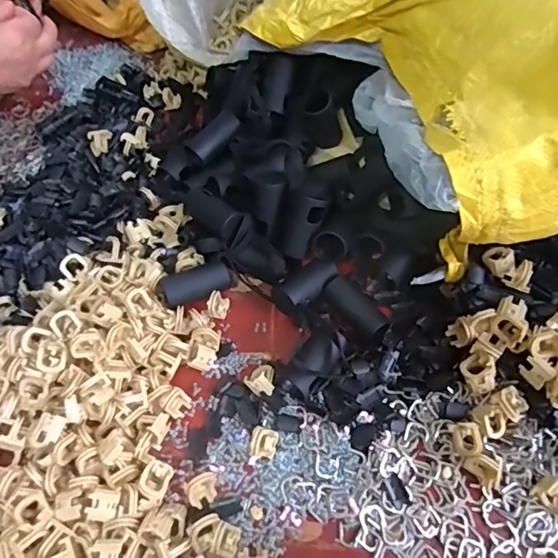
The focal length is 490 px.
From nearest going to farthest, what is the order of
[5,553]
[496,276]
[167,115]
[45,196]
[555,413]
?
[5,553]
[555,413]
[496,276]
[45,196]
[167,115]

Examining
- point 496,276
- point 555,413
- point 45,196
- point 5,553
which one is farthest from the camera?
point 45,196

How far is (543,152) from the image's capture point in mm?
340

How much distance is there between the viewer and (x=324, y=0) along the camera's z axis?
43.3 cm

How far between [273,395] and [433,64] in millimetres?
305

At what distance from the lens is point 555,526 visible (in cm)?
35.6

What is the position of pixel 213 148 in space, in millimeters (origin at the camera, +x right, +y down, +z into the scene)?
(-68, -136, 509)

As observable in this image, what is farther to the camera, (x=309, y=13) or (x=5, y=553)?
(x=309, y=13)

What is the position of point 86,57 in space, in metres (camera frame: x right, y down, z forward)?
(-0.255, -0.294, 0.649)

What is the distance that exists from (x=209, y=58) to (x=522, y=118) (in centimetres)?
37.7

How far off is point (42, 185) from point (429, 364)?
41.3 centimetres

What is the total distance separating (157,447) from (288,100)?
0.351 m

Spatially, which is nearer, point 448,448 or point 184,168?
point 448,448

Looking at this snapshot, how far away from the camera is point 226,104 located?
53.1 cm

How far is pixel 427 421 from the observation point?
15.55 inches

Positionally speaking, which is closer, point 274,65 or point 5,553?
point 5,553

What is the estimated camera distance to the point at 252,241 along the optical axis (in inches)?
18.18

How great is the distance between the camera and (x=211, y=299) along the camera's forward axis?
1.463 ft

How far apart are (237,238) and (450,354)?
21.2 centimetres

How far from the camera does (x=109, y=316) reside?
1.338 feet

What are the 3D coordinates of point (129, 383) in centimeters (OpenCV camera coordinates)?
(-12.3, 8.6, 40.4)

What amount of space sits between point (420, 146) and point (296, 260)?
149 mm

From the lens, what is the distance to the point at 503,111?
362 millimetres
